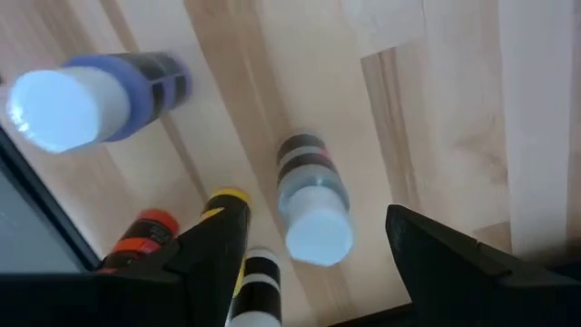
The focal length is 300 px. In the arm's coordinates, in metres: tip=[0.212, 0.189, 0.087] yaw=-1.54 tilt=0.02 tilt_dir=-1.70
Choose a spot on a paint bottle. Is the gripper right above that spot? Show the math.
Paint bottle: pixel (313, 198)
Spot straight below the gripper: (320, 213)
Offset right in the image ≈ -0.002 m
Offset up in the image ≈ 0.002 m
Image right, in the arm's axes = (cos(yaw), sin(yaw)) = (cos(-1.54), sin(-1.54)) = (0.031, -1.000)
Image up, in the arm's axes = (-sin(yaw), cos(yaw)) = (1.000, 0.031)
Move = offset right × image right + offset up × image up = -0.002 × (0.031, -1.000) + 0.002 × (1.000, 0.031) = (0.002, 0.002) m
New position = tip + move = (0.212, 0.189) + (0.002, 0.002) = (0.214, 0.191) m
Distance to move = √(0.002² + 0.002²) = 0.003 m
Lined up (within 0.02 m)? 0.003 < 0.02, so yes
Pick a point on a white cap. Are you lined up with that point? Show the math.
White cap: pixel (67, 108)
Spot straight below the gripper: (320, 213)
Offset right in the image ≈ -0.081 m
Offset up in the image ≈ 0.041 m
Image right, in the arm's axes = (cos(yaw), sin(yaw)) = (cos(-1.54), sin(-1.54)) = (0.031, -1.000)
Image up, in the arm's axes = (-sin(yaw), cos(yaw)) = (1.000, 0.031)
Move = offset right × image right + offset up × image up = -0.081 × (0.031, -1.000) + 0.041 × (1.000, 0.031) = (0.038, 0.082) m
New position = tip + move = (0.212, 0.189) + (0.038, 0.082) = (0.250, 0.271) m
Distance to move = √(0.038² + 0.082²) = 0.090 m
Lined up (within 0.02 m)? 0.090 ≥ 0.02, so no
